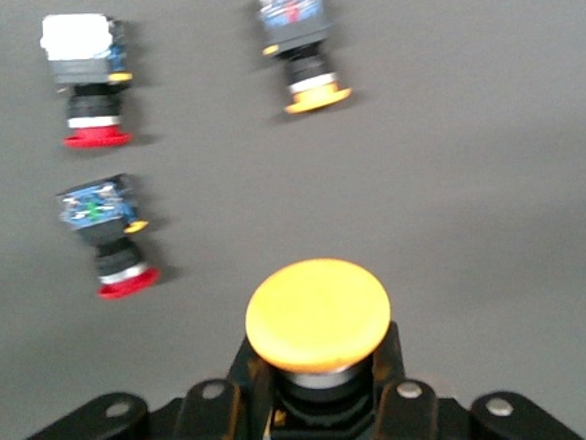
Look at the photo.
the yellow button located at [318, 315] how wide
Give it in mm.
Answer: 38 millimetres.
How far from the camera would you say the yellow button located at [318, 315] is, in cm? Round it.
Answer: 13 centimetres.
